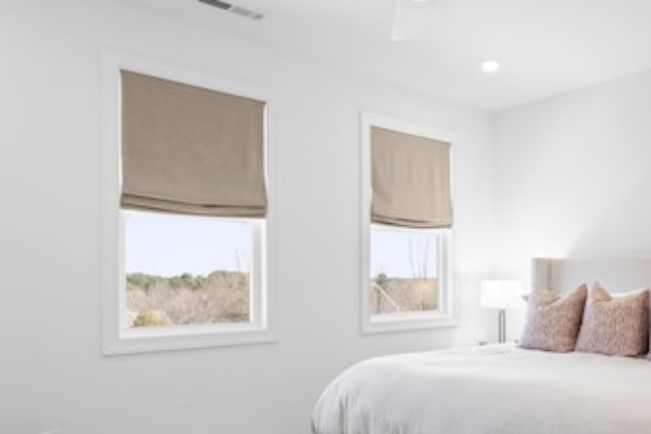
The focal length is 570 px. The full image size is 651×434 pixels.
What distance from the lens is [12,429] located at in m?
2.99

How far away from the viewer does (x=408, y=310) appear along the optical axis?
4.64m

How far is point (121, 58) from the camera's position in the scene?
353 cm

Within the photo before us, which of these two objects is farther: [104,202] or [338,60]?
[338,60]

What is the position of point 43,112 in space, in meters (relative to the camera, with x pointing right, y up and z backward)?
(-1.39, 0.50, -3.28)

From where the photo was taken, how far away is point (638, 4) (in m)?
3.14

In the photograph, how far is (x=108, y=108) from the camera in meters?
3.45

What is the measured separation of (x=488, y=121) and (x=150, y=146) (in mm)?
3042

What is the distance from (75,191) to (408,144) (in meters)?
2.43

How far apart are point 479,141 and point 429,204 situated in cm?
89

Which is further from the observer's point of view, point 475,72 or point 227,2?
point 475,72

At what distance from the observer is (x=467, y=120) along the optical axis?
5.11 meters

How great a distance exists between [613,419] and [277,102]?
297 centimetres

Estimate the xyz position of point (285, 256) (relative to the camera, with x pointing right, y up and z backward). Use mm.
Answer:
(-246, -276, -3924)

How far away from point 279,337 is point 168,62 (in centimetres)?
178

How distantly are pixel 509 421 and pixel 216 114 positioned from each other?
2611 millimetres

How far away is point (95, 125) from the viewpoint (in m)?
3.41

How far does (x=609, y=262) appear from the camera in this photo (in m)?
3.96

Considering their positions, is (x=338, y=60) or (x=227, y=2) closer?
(x=227, y=2)

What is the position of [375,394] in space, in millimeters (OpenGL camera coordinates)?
(248, -872, -2723)

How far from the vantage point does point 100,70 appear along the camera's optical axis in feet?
11.4
